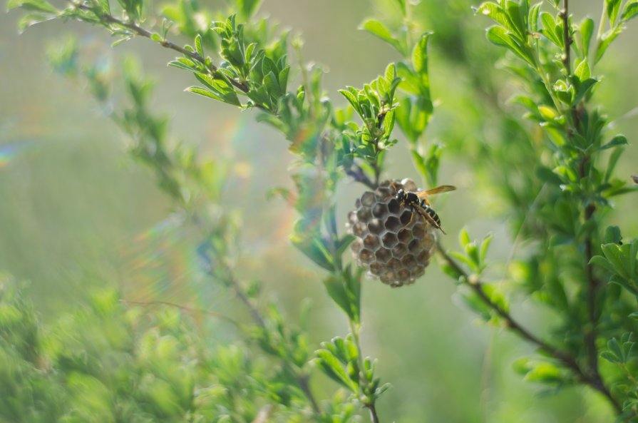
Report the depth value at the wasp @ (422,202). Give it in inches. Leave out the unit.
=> 9
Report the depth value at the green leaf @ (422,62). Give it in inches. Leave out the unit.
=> 9
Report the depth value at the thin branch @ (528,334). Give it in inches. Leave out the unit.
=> 10
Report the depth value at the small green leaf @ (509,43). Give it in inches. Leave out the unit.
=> 8
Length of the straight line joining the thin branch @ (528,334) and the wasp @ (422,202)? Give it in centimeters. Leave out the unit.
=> 5
